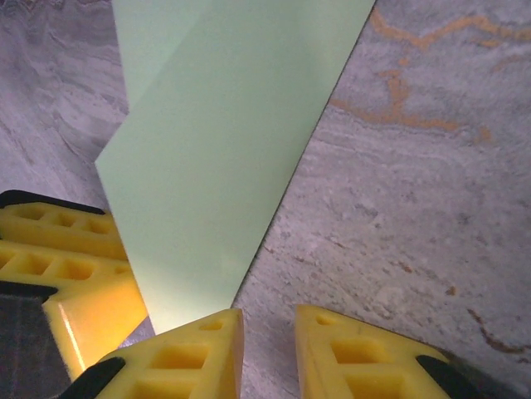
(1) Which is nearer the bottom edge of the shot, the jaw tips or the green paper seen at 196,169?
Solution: the jaw tips
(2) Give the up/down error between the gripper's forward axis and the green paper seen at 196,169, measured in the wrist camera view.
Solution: up by 3.4 cm
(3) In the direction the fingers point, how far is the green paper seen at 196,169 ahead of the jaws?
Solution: 3.4 cm
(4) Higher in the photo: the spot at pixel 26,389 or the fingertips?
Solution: the fingertips
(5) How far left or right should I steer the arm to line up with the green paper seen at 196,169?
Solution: left by 2.5 cm
